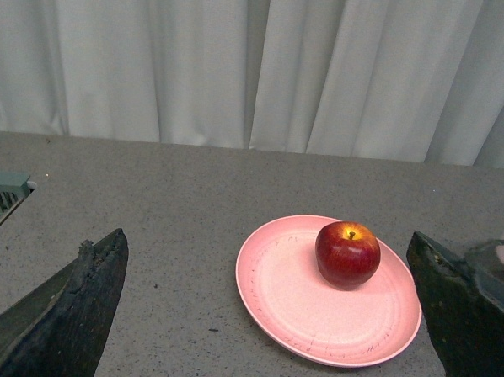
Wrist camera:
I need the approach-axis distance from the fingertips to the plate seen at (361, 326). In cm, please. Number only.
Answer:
17.1
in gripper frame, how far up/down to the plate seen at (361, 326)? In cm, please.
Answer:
down: 27.4
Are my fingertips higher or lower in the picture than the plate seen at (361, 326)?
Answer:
higher
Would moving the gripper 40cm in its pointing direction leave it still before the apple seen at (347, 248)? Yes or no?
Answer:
no
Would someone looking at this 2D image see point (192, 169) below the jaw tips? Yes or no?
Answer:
no
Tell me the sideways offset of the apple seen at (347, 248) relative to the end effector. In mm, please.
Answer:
right: 125
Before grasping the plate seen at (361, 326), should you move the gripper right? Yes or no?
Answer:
yes
